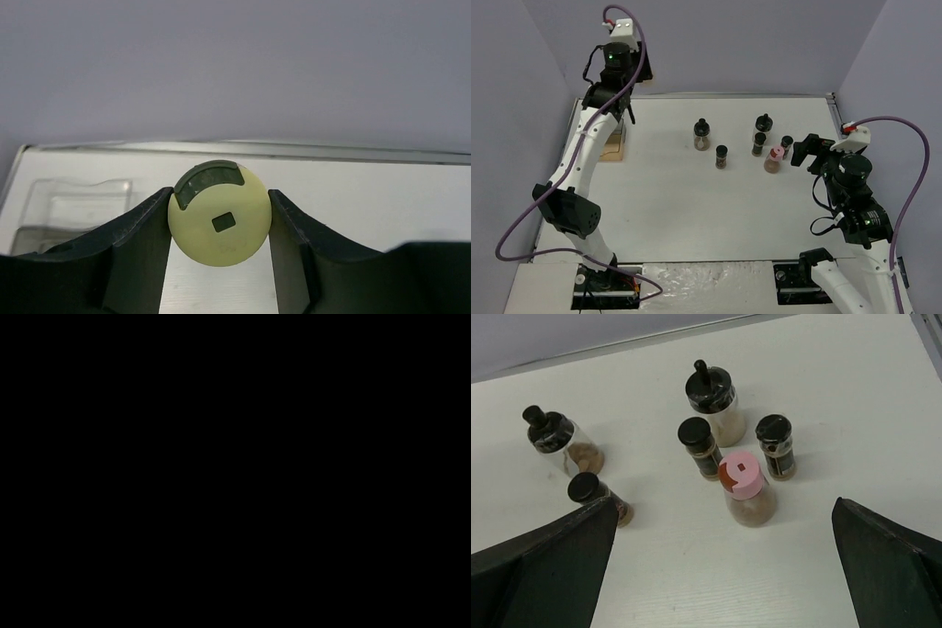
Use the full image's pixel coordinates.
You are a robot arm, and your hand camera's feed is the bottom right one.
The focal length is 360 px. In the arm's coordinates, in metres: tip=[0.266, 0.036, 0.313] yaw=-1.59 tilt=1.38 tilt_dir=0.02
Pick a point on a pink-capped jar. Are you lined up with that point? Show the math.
Pink-capped jar: at (747, 487)
Where the gripper would land, going straight down: (783, 605)
Error right in the picture ≈ -0.023 m
Error up in the picture ≈ 0.106 m
Picture right, in the arm's axes = (cos(yaw), sin(yaw)) = (cos(-1.59), sin(-1.59)) = (-0.019, -1.000)
Picture up, in the arm's axes = (-sin(yaw), cos(yaw)) = (1.000, -0.019)
Move = error right × picture right + error up × picture up = -0.023 × (-0.019, -1.000) + 0.106 × (1.000, -0.019) = (0.106, 0.021) m
Target = tip + move = (0.266, 0.036) + (0.106, 0.021) = (0.372, 0.057) m
Distance to move = √(0.106² + 0.021²) = 0.108 m
Lined up (within 0.02 m)? 0.108 ≥ 0.02, so no
